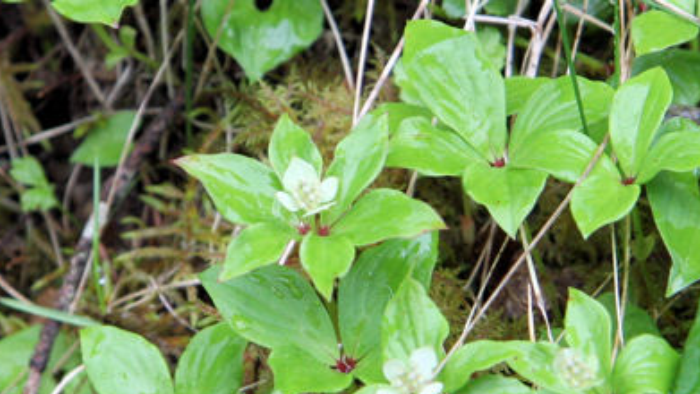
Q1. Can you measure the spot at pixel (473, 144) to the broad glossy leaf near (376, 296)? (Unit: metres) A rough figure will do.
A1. 0.06

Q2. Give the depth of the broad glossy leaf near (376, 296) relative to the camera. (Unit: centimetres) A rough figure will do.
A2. 40

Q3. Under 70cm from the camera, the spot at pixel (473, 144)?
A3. Yes

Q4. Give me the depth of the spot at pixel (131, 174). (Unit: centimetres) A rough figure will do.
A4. 55

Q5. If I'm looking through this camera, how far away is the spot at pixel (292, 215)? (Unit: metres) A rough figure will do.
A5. 0.39

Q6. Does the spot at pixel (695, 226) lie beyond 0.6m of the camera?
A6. No

